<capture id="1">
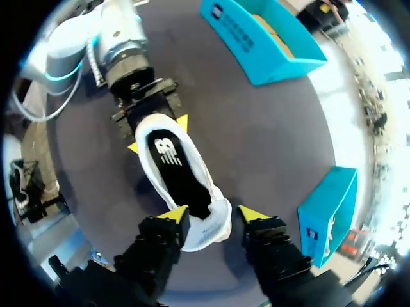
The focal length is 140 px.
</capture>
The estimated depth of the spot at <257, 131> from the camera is 32 cm.
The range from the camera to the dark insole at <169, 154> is 23 cm.
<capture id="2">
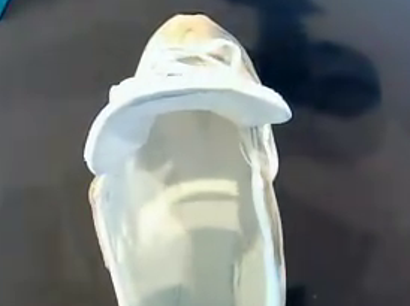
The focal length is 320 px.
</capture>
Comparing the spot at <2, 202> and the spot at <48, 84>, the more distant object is the spot at <48, 84>.
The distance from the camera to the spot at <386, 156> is 26 cm.
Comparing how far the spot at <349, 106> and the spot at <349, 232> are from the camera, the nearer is the spot at <349, 232>.
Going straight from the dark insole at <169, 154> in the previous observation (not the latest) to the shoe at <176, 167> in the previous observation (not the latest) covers 3 cm.
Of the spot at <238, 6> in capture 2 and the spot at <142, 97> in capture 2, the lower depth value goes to the spot at <142, 97> in capture 2.
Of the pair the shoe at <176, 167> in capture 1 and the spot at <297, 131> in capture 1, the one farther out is the spot at <297, 131> in capture 1.
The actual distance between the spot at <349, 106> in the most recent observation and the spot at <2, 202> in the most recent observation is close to 33 cm.
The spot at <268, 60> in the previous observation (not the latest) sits 22 cm from the camera.
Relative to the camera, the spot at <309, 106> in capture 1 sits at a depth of 38 cm.
